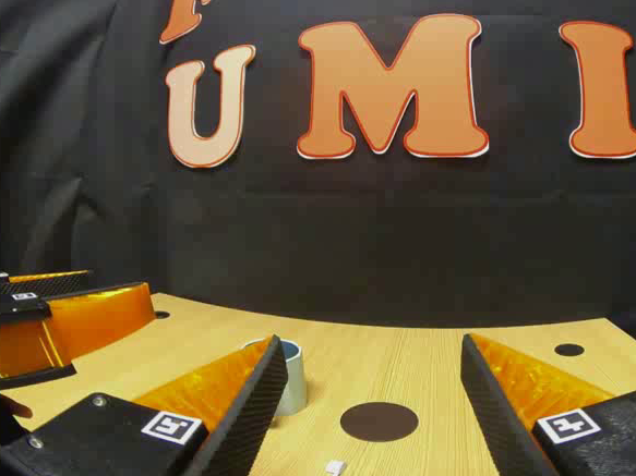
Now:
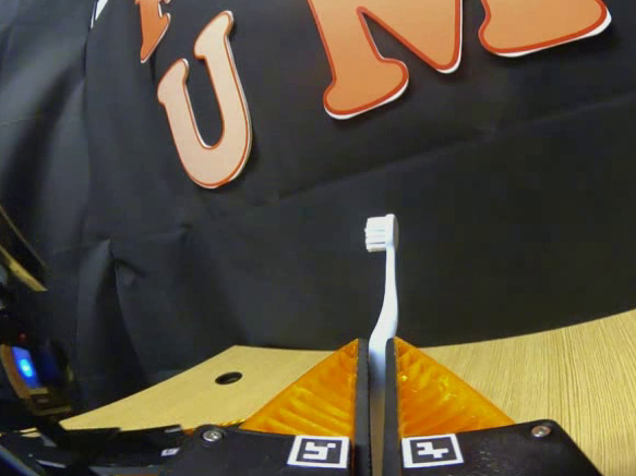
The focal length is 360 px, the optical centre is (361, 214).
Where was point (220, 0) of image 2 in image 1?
[249, 29]
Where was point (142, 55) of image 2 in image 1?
[163, 36]
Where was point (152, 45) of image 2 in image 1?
[176, 33]
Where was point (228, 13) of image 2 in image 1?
[252, 47]
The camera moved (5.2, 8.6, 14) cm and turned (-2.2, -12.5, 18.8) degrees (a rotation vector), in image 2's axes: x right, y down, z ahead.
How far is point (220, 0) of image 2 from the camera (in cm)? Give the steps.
Match in image 1: (249, 29)
Lens distortion: too large to triangulate
Estimated depth ≈ 53.8 cm
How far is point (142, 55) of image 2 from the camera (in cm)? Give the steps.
Match in image 1: (163, 36)
Lens distortion: too large to triangulate
Estimated depth ≈ 68.4 cm
